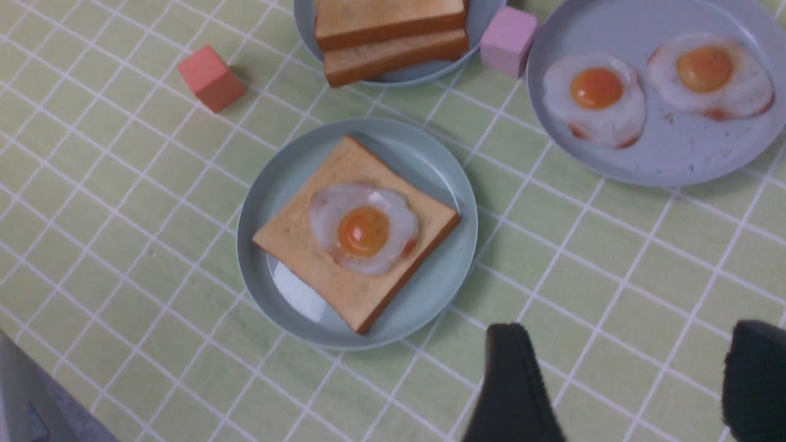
object width the plate at (413, 154) ... 7.3 inches
camera-to-plate at (413, 154) distance ... 17.6 inches
the toast slice at (358, 293)–the top slice at (356, 22) distance ... 8.3 inches
